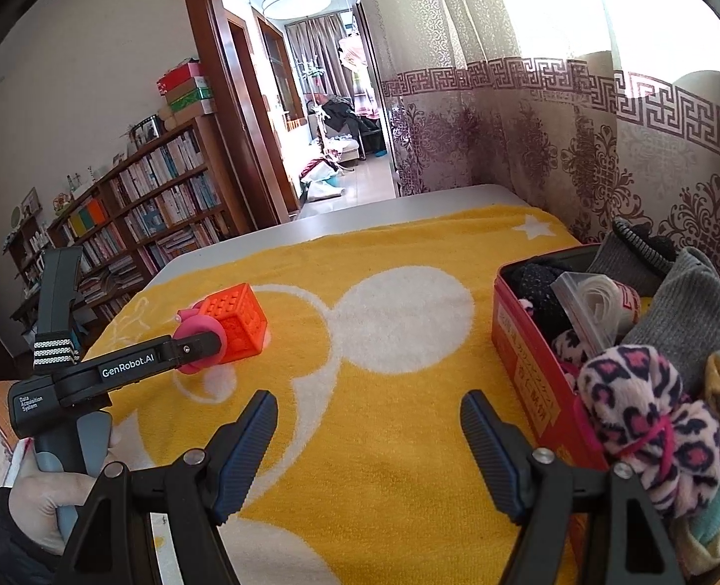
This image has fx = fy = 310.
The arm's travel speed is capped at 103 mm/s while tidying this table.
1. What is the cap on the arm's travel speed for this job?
103 mm/s
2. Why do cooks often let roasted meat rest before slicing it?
Resting helps the meat keep more of its juices when it is cut.
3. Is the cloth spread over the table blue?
No, it is yellow with white shapes.
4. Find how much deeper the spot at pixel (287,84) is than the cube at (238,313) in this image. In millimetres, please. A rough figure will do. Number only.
3217
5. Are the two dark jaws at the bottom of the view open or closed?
They are open, with a wide gap between them.
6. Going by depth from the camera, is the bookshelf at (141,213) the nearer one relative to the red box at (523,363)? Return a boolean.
false
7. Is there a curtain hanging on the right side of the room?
Yes, a patterned curtain hangs there.
